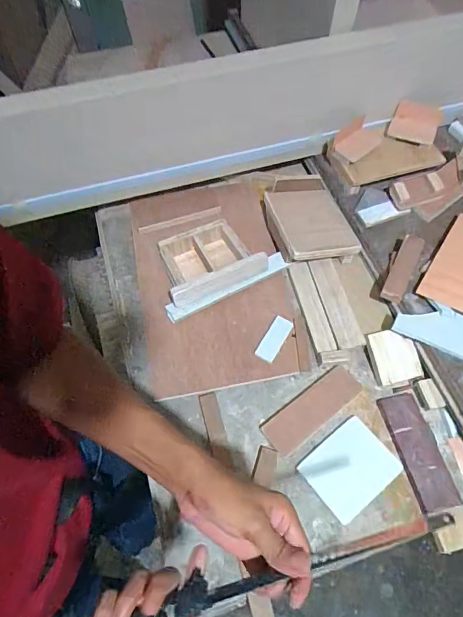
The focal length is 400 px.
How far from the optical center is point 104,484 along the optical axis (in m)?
0.598

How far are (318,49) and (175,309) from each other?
477 mm

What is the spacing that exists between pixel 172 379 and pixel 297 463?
8.66 inches

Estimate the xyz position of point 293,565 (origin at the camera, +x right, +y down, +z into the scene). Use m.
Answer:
(0.048, 0.202, 0.316)

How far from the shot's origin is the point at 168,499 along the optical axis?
0.547 metres

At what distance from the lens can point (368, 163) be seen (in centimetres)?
71.8

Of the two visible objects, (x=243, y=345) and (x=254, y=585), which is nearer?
(x=254, y=585)

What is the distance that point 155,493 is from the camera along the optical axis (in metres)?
0.553

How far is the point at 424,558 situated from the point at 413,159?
3.651 ft

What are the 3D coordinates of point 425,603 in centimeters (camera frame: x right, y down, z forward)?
(54.4, 82.7, 112.9)

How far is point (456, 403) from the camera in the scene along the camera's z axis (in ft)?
1.845

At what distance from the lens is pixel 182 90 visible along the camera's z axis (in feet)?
1.970

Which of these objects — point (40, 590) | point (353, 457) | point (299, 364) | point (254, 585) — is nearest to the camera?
point (254, 585)

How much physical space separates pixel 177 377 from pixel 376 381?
1.012ft

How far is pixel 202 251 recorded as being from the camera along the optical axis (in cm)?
69.0

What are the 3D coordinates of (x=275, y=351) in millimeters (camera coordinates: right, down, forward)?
(69, 67, 631)

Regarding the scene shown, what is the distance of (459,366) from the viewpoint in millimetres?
580

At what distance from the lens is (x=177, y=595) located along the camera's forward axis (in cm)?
32.0

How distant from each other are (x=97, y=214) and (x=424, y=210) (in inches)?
23.54

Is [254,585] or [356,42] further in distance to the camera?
[356,42]

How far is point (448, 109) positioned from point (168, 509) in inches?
34.25

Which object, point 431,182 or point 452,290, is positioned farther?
point 431,182

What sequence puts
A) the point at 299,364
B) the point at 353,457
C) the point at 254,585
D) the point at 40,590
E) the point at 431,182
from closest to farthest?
the point at 254,585
the point at 40,590
the point at 353,457
the point at 299,364
the point at 431,182
